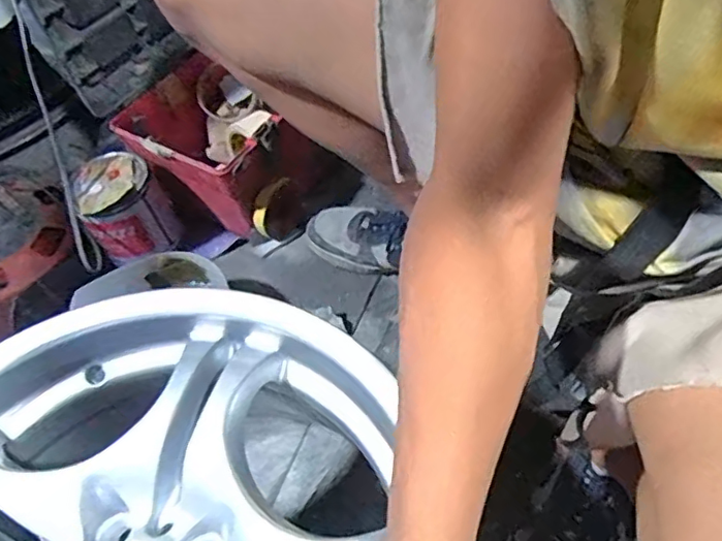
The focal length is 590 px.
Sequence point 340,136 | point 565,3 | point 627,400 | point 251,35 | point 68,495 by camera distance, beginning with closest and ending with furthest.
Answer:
point 565,3 < point 627,400 < point 68,495 < point 251,35 < point 340,136

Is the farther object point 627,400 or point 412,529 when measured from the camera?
point 627,400

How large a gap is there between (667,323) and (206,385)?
0.340m

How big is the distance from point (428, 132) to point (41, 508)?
0.408m

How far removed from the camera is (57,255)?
73.2cm

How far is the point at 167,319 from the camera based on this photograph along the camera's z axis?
0.500 m

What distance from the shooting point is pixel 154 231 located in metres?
0.759

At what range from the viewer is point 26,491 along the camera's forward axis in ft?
1.433

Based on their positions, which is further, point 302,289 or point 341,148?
point 302,289

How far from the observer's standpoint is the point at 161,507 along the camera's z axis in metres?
0.435

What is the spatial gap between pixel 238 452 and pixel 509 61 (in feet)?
1.074

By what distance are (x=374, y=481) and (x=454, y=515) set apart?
0.336 metres

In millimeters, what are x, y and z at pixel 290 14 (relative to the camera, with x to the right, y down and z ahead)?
(-57, -209, 486)

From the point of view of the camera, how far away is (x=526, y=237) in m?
0.319

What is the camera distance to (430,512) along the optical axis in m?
0.292

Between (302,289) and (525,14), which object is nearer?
(525,14)

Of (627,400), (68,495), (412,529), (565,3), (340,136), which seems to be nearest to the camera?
(565,3)

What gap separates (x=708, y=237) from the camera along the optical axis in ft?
1.088

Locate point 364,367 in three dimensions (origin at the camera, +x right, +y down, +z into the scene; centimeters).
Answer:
(0.3, 7.7, 47.0)

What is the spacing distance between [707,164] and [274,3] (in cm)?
34.9

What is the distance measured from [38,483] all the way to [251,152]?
412 mm

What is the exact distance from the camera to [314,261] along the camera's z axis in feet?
2.594

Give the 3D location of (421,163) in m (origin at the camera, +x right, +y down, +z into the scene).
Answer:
(0.055, -0.095, 0.524)
